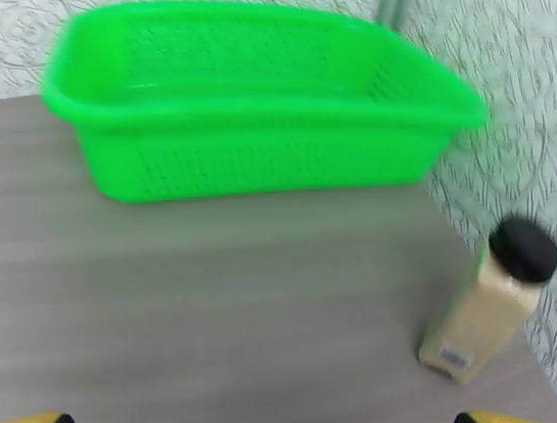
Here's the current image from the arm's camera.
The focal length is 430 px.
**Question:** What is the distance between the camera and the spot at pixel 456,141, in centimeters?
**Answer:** Looking through the camera, the spot at pixel 456,141 is about 42.9 centimeters away.

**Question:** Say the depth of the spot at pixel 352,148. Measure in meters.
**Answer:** The z-distance from the camera to the spot at pixel 352,148 is 0.316 meters.

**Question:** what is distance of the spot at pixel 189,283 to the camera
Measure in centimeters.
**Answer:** Looking through the camera, the spot at pixel 189,283 is about 26.1 centimeters away.

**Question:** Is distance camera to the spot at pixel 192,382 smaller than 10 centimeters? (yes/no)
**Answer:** no

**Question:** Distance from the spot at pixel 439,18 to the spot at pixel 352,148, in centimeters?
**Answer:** The distance of the spot at pixel 352,148 from the spot at pixel 439,18 is about 24.4 centimeters.

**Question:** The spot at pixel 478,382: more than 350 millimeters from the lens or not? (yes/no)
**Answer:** no

